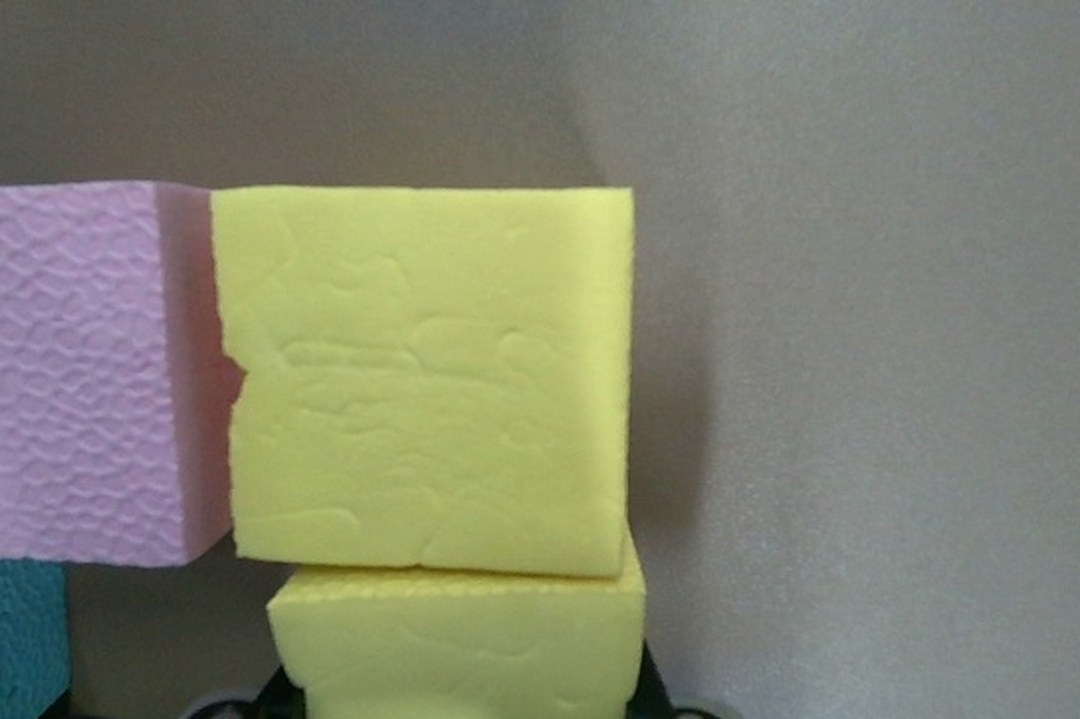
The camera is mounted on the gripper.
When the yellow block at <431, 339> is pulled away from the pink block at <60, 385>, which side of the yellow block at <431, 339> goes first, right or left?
right
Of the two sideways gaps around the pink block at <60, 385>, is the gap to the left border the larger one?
no
